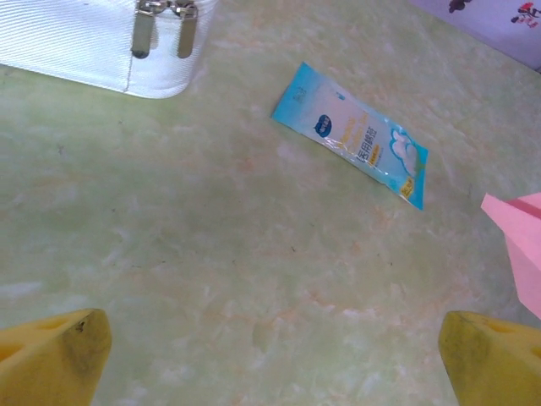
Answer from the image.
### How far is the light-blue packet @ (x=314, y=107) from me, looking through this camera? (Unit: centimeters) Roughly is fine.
About 32 cm.

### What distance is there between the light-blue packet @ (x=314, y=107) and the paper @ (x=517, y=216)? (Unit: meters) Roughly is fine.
About 0.20 m.

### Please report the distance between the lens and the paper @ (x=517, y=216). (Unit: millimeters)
About 279 mm.

